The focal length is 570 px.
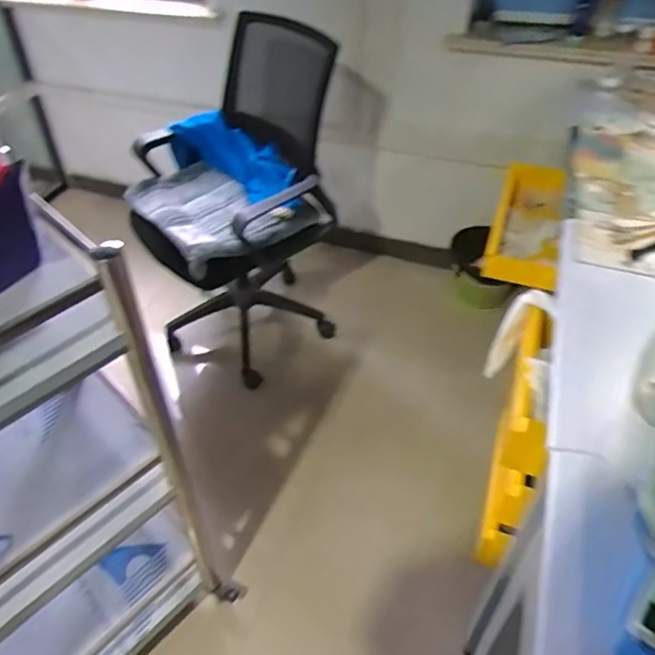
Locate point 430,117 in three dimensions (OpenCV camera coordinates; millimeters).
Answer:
(329, -681, 1801)

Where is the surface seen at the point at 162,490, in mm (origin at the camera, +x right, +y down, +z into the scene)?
(-294, 283, 1028)

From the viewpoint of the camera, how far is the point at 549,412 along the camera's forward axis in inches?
31.30

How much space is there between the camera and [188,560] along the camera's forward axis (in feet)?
4.23

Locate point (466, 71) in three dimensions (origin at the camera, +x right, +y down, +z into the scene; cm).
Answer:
(42.2, -78.4, 168.7)

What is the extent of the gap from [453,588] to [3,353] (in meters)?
1.09

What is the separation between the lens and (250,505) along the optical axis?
158.1 cm

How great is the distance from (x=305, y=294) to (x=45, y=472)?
4.008 feet

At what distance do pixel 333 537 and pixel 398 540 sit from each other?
15.7 centimetres

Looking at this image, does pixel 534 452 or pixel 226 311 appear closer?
pixel 534 452

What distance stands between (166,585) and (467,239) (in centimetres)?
137.2

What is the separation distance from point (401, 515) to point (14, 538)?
87.0cm

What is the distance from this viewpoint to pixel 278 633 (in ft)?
4.53

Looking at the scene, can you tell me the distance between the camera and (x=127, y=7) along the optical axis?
7.899 ft

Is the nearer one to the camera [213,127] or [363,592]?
[363,592]

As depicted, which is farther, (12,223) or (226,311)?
(226,311)

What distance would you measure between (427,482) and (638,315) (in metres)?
0.76

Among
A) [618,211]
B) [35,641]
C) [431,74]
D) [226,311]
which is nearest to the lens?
[618,211]

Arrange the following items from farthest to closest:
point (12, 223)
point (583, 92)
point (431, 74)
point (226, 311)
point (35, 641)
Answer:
point (226, 311) → point (431, 74) → point (583, 92) → point (35, 641) → point (12, 223)

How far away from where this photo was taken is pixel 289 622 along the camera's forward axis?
139.0cm

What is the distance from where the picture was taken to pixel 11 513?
1.07 metres

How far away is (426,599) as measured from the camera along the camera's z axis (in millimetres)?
1371

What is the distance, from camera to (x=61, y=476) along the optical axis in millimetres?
1107
